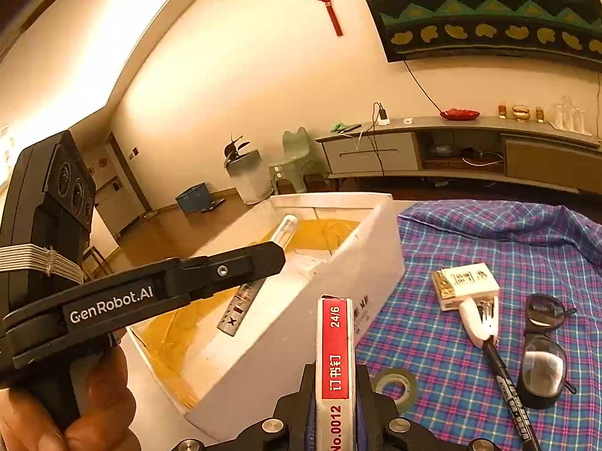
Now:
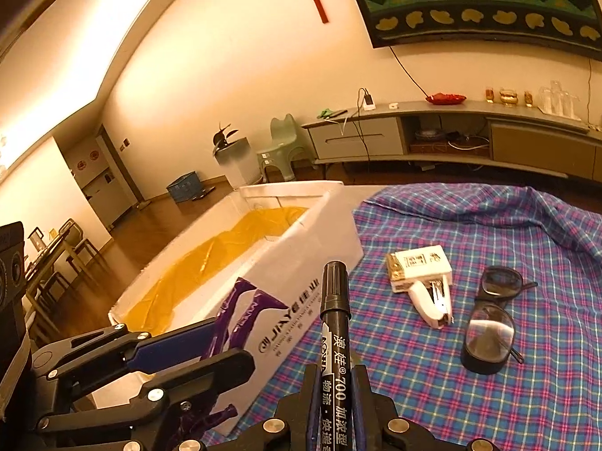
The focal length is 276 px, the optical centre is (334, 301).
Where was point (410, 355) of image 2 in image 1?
[465, 375]
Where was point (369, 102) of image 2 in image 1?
[383, 117]
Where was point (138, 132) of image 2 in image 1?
[147, 141]
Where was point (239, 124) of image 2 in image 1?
[251, 136]
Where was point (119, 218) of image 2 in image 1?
[126, 227]
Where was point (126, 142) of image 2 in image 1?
[135, 151]
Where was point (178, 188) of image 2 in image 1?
[187, 199]
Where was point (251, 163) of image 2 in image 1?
[262, 175]
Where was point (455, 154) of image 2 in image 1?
[470, 170]
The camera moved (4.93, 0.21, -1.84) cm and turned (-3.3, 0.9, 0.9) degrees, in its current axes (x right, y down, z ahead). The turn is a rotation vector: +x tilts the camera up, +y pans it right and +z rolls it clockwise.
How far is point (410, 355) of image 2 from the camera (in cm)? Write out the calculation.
Match in image 1: (465, 375)
Lens distortion: too large to triangulate
Estimated depth ≈ 26.6 cm
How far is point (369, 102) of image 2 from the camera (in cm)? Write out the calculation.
Match in image 1: (383, 117)
Lens distortion: too large to triangulate
Estimated depth ≈ 131.6 cm
